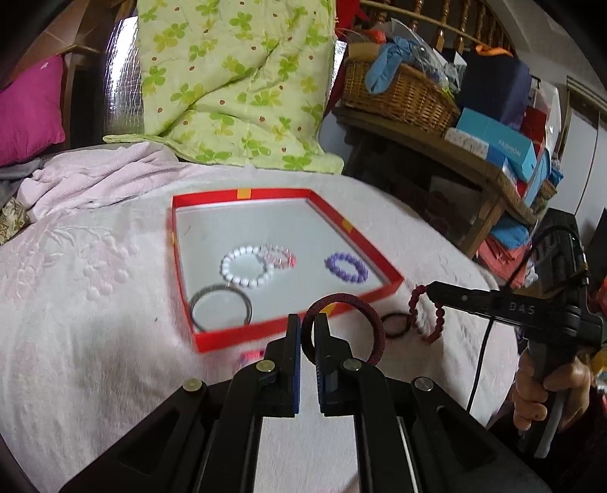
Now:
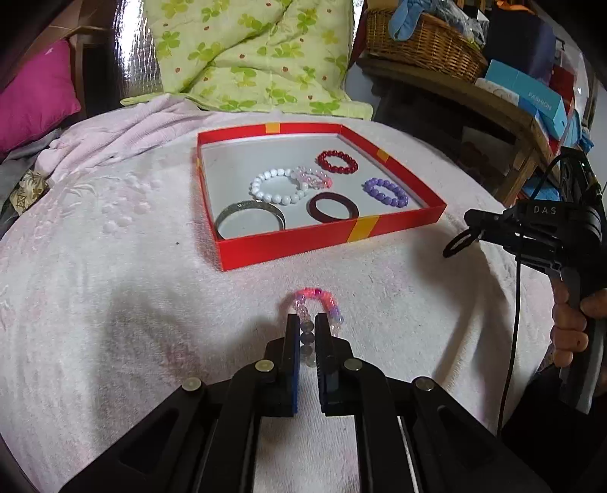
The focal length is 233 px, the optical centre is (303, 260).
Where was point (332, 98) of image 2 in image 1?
[305, 151]
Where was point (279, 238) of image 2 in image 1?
[246, 331]
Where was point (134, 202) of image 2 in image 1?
[114, 268]
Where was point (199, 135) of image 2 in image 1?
[174, 197]
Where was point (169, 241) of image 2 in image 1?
[148, 316]
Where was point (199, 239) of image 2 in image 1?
[176, 317]
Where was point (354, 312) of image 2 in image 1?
[311, 390]
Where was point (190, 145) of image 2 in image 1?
[166, 204]
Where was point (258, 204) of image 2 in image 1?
[228, 288]
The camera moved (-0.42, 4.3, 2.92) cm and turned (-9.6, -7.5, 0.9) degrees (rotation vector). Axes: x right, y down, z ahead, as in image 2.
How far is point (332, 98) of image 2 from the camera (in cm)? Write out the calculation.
Match in image 1: (305, 151)
Lens distortion: too large to triangulate
Depth ≈ 68.1 cm
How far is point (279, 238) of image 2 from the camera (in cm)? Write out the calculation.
Match in image 1: (246, 331)
Lens distortion: small
Without the rotation = (246, 331) rotated by (9.6, 7.5, -0.9) degrees = (280, 290)
Shift in y = 290 − 238 = 52 px
Pixels from centre = 290 − 260 = 30 px
Depth = (focal length × move down − pixels from centre × move ahead) ÷ shift = (233 × 4.3 − 30 × 2.92) ÷ 52 = (1001.9 − 87.6) ÷ 52 = 914.3 ÷ 52 = 17.6 cm
